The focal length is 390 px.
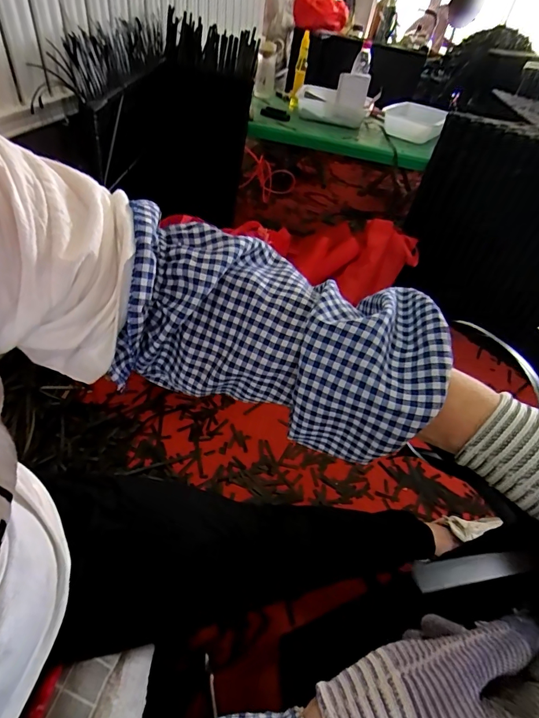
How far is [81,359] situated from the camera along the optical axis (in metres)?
0.272

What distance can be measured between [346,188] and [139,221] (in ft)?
7.273

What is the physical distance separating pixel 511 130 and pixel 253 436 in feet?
3.566

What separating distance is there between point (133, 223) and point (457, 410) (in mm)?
219

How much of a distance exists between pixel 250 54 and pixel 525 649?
5.116 feet

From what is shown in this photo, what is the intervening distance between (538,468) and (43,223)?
0.947 ft

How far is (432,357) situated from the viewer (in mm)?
232

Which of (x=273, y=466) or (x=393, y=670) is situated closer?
(x=393, y=670)

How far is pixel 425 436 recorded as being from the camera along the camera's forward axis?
0.816ft

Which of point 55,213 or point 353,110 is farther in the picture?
point 353,110

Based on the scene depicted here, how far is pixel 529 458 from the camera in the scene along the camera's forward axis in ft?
0.696

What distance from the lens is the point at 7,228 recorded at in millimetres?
188

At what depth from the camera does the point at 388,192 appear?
7.255ft

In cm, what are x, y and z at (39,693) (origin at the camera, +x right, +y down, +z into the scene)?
(-22.9, 33.3, 35.6)

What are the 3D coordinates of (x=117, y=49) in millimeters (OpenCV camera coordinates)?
(-372, -750, 967)

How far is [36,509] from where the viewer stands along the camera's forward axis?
35.8cm

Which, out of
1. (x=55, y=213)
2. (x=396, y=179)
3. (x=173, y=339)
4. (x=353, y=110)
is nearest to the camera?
(x=55, y=213)

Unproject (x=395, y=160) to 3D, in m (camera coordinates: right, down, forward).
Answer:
(0.398, -0.630, 1.292)

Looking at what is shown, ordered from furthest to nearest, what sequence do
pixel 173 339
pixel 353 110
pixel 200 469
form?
pixel 353 110, pixel 200 469, pixel 173 339

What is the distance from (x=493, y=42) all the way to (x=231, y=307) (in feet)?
8.442

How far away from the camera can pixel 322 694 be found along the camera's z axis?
8.10 inches

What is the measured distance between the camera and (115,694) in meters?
0.394
